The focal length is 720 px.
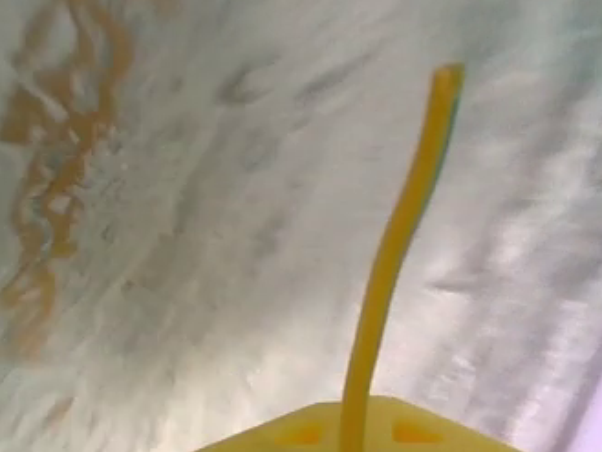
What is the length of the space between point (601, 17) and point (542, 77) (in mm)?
12

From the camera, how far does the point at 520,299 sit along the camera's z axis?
0.150 m

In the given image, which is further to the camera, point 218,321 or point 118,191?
point 218,321

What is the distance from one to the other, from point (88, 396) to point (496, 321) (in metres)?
0.089

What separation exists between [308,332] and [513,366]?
0.083 metres

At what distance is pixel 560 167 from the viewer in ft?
0.400

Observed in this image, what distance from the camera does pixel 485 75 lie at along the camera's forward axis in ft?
0.306

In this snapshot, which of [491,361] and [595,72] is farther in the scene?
[491,361]

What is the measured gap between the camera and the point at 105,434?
0.098m

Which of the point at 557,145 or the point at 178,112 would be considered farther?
the point at 557,145

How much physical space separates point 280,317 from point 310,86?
3.8 cm

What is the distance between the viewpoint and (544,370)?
191 mm

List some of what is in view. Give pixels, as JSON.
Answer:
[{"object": "yellow cable", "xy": [379, 280]}]

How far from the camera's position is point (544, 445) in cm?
24.3

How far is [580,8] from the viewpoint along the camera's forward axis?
0.095m

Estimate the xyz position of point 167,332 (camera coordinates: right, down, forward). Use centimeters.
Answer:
(-1.6, 1.3, 9.1)

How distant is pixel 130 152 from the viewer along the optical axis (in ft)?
0.230

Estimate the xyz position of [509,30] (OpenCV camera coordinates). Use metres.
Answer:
(0.027, -0.025, 0.090)
